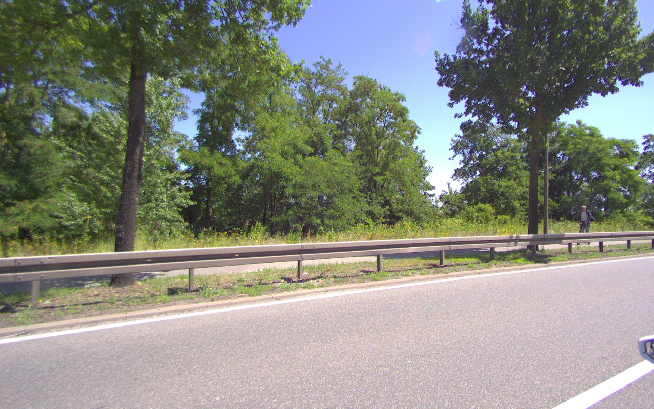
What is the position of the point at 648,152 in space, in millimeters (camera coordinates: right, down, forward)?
(45339, -7395, 47753)

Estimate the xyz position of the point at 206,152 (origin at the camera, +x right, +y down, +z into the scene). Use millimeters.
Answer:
(-6111, -2580, 16655)

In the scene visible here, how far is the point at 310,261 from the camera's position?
8.25m

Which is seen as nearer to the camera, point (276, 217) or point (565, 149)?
point (276, 217)

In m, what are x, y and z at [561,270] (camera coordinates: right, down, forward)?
(5.65, 1.47, 8.15)

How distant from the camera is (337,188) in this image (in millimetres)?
17375

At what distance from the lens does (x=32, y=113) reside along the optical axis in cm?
1641

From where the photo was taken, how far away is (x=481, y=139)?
1192 inches

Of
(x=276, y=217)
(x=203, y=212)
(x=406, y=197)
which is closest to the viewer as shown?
(x=276, y=217)

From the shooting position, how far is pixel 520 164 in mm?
37109

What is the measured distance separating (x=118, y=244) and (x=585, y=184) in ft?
141

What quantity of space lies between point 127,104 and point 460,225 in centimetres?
2037

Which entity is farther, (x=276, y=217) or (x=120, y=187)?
(x=276, y=217)

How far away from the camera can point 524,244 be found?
37.8 feet

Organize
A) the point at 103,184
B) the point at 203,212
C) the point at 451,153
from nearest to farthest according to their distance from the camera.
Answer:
the point at 103,184 → the point at 203,212 → the point at 451,153

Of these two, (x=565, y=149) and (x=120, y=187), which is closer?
(x=120, y=187)

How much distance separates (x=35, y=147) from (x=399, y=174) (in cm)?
2008

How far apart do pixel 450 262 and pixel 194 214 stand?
1644 cm

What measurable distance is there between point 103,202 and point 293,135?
9549 mm

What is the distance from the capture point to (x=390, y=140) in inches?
1140

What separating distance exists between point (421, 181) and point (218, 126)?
19.0 meters

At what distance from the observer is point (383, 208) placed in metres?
22.7

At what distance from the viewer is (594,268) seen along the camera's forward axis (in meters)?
8.55
